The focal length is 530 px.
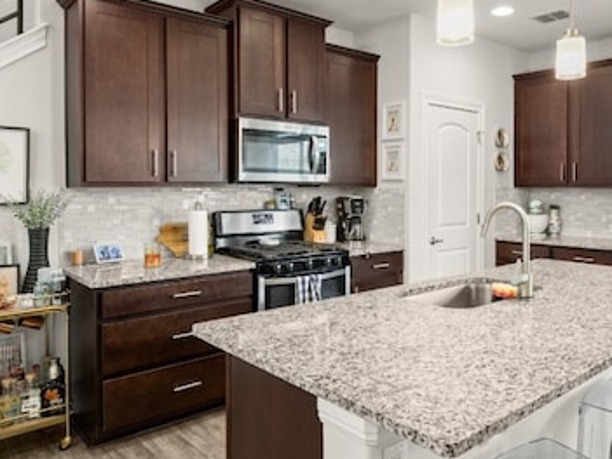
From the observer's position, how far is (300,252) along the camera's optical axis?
11.6 ft

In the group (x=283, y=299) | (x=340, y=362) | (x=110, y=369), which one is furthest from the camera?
(x=283, y=299)

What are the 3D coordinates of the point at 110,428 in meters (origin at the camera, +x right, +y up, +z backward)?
(-0.98, -1.00, -2.91)

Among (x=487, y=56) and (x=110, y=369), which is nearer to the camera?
(x=110, y=369)

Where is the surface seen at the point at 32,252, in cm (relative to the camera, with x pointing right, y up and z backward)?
(-148, -11, -306)

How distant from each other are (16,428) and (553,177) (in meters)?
4.36

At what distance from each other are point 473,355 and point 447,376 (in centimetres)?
18

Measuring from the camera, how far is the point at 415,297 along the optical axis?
212cm

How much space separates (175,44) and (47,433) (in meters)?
2.33

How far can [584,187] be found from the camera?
4574 mm

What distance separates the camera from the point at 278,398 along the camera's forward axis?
4.95 ft

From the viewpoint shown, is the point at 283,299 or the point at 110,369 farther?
the point at 283,299

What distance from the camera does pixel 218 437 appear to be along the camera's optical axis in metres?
3.01

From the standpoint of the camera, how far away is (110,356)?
286 cm

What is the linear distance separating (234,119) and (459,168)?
2064 millimetres

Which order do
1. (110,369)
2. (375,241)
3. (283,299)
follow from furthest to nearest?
(375,241)
(283,299)
(110,369)

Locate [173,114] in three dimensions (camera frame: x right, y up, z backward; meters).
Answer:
(-0.81, 0.72, -3.29)

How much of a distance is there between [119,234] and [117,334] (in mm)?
819

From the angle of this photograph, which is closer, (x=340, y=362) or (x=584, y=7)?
(x=340, y=362)

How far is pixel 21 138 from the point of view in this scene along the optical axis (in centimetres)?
310

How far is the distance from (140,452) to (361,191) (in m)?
2.57

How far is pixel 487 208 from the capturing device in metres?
4.82

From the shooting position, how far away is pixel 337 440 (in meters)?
1.26
